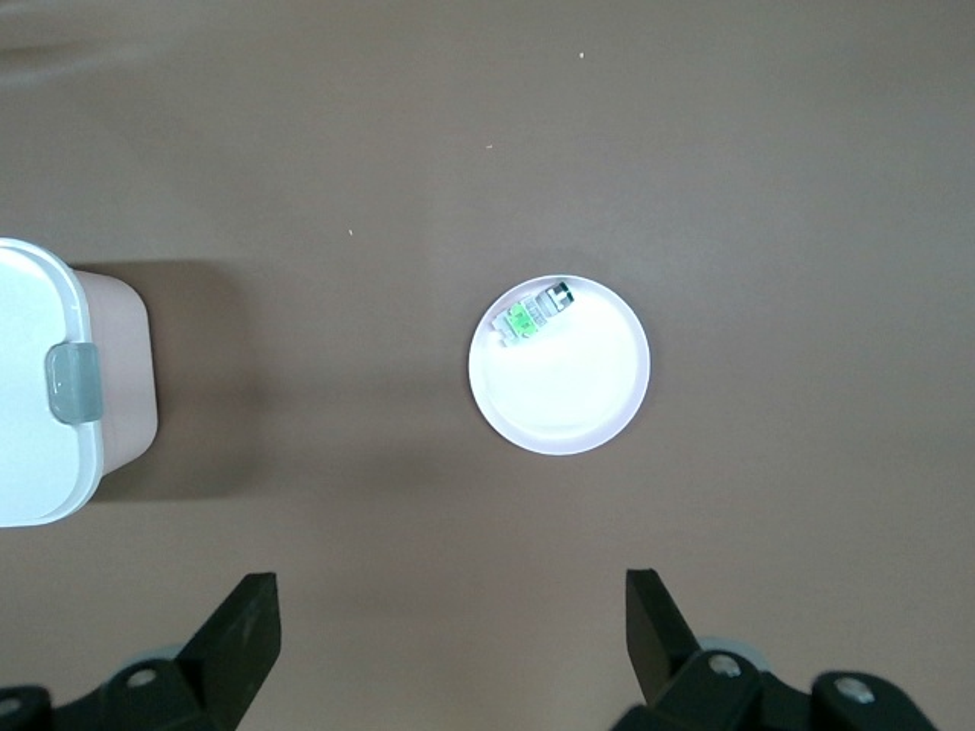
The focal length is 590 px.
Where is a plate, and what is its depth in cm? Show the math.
Position in the image: (559, 392)
Edge pixels: (469, 365), (649, 365)
Apparent size = 649 − 469 = 180 px
Physical size ≈ 18.4 cm
Depth = focal length × physical size ÷ apparent size = 590 × 18.4 ÷ 180 = 60.3 cm
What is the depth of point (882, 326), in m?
0.61
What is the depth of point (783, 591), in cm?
63.7
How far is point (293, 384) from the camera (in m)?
0.63
